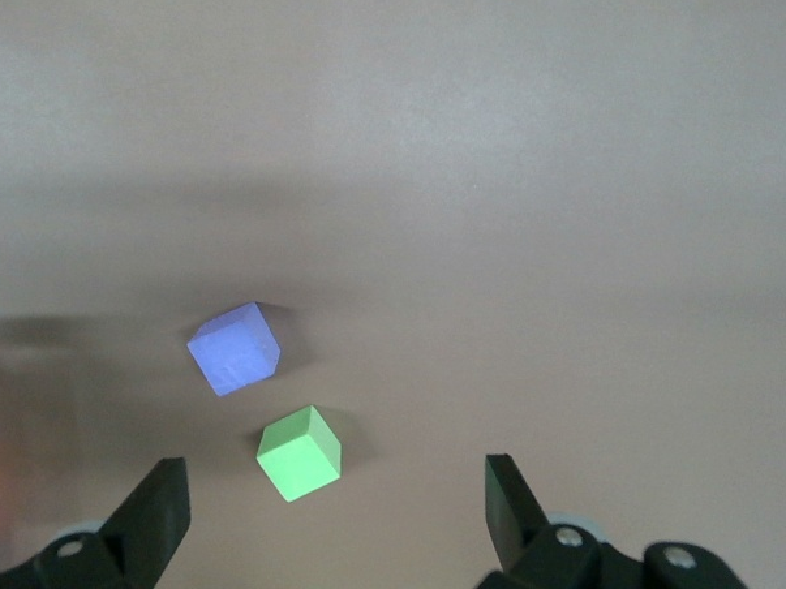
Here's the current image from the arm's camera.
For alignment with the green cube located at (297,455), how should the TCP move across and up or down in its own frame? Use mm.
The sideways and vertical offset from the gripper's axis to the green cube located at (297,455) is 58 mm to the left and 148 mm down.
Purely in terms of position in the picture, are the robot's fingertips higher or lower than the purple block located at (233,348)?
In the picture, the robot's fingertips appear lower than the purple block located at (233,348).
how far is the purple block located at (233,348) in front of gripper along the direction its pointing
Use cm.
That'd be 29.3 cm.
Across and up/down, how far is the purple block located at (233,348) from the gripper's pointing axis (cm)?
The gripper should go 11.2 cm to the left and 3.8 cm down.
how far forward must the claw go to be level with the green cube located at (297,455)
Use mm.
Estimated 308 mm.
